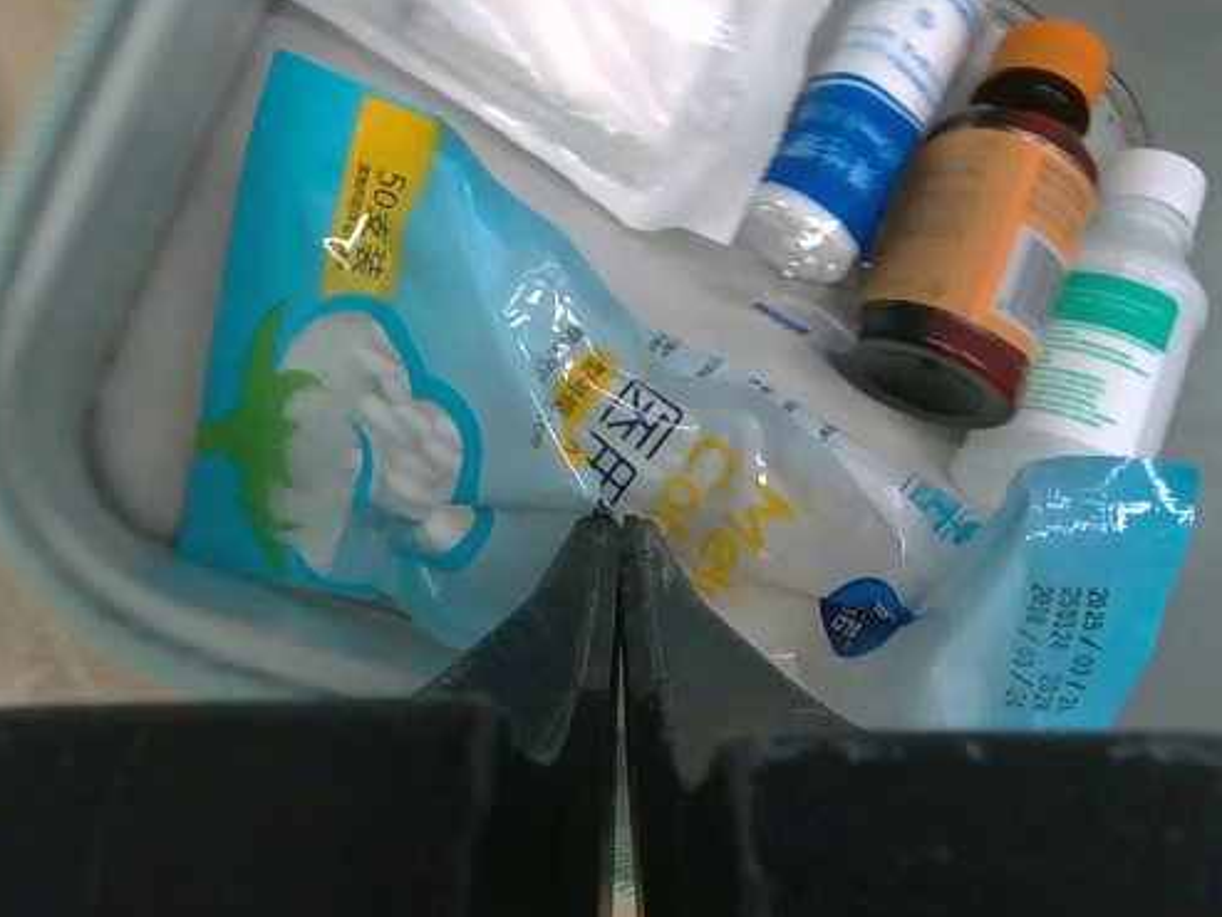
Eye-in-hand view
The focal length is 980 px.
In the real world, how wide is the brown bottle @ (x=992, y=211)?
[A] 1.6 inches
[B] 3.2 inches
[A] 1.6 inches
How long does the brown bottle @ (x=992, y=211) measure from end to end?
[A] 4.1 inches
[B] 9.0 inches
[A] 4.1 inches
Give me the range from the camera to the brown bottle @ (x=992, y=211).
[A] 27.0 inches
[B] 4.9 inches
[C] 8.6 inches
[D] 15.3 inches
[C] 8.6 inches
